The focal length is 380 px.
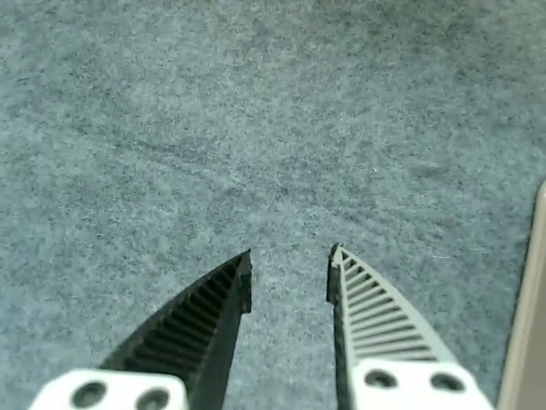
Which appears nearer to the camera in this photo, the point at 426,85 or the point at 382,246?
the point at 382,246

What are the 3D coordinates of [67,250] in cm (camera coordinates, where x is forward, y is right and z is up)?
(17.7, -9.3, -2.1)

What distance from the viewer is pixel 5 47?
204mm

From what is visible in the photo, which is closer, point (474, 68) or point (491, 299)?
point (491, 299)

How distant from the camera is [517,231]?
0.178 m

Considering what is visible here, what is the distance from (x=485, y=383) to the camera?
0.530 feet

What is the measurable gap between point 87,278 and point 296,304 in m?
0.094

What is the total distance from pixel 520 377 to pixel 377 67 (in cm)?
15.5

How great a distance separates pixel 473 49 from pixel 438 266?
0.117 m

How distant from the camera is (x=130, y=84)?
0.198 meters

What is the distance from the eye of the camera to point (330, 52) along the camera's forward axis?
202 millimetres

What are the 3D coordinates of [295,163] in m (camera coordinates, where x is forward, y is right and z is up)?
(0.187, 0.011, 0.020)

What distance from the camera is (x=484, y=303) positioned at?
0.170 metres

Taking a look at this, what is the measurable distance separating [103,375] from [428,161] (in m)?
0.165

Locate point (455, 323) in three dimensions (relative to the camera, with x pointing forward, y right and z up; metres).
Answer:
(0.168, 0.079, -0.051)

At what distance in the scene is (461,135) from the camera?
19.0 centimetres

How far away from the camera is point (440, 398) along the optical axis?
7.1 centimetres

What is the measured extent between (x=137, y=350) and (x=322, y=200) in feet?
0.386

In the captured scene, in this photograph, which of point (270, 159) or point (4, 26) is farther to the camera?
point (4, 26)

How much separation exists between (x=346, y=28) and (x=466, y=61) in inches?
2.53

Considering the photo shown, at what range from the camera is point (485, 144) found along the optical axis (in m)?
0.189
